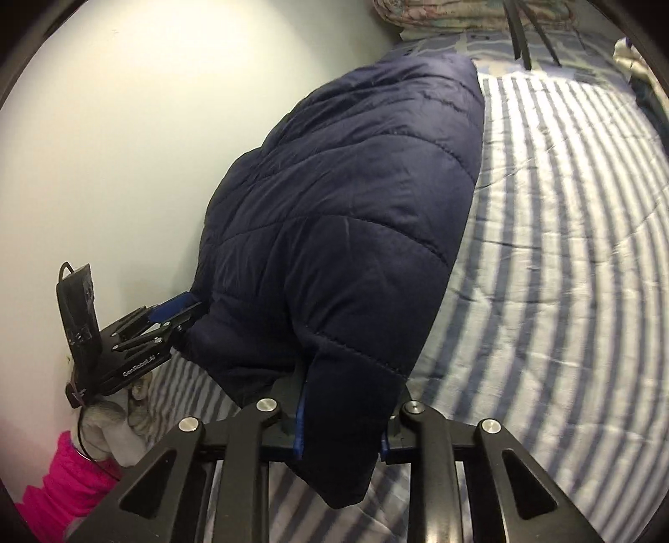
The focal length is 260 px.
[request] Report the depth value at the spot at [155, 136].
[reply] Approx. 10.0 in.
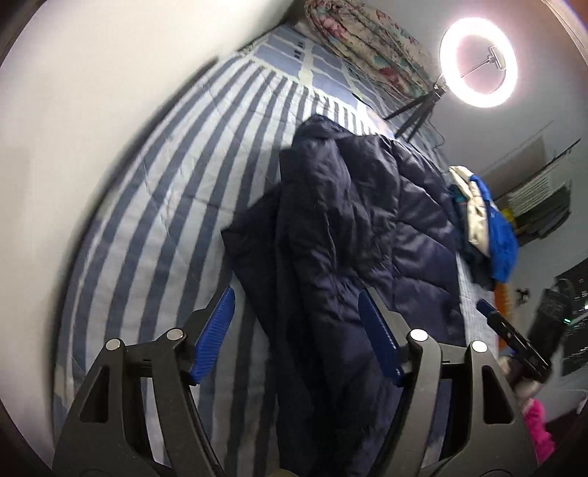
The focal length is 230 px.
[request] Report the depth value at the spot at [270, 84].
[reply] Approx. 11.9 in.
